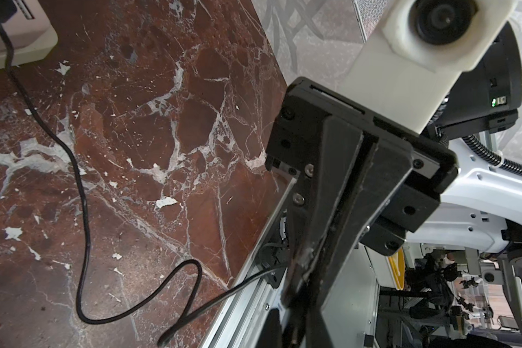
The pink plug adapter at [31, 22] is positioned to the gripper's left.
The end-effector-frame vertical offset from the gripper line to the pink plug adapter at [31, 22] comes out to 0.09 meters up.
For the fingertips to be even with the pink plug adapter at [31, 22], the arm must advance 0.14 meters.
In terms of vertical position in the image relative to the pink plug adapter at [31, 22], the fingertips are further down.
